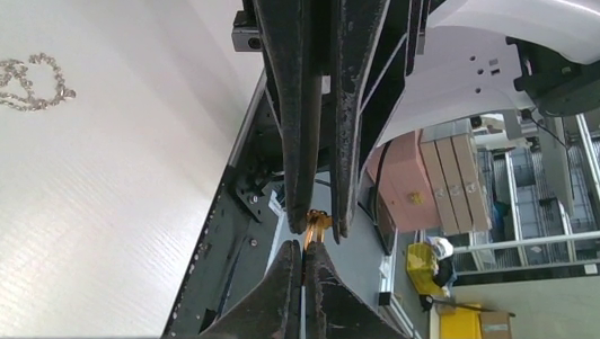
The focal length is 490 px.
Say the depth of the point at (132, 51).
Looks like 485 millimeters.
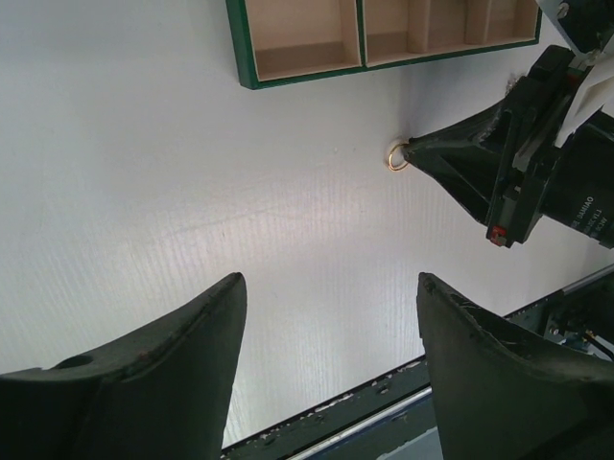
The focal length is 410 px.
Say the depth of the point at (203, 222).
Looks like 259 millimeters.
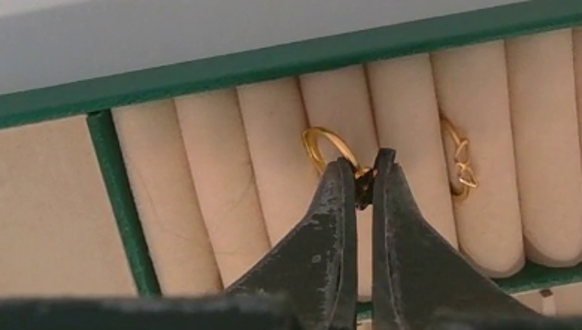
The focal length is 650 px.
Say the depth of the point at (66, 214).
Looks like 187 millimeters.
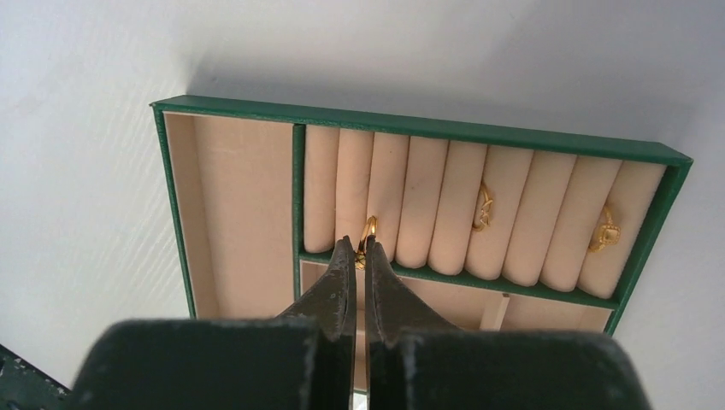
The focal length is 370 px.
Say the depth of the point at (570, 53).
Looks like 143 millimeters.
